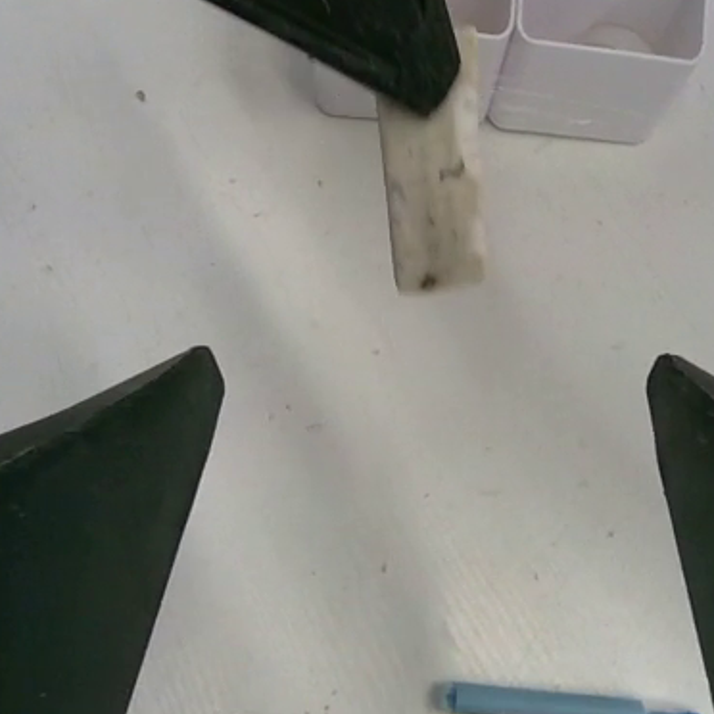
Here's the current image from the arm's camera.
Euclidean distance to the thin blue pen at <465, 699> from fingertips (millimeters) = 195
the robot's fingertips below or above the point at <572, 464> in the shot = above
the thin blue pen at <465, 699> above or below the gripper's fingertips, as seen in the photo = below
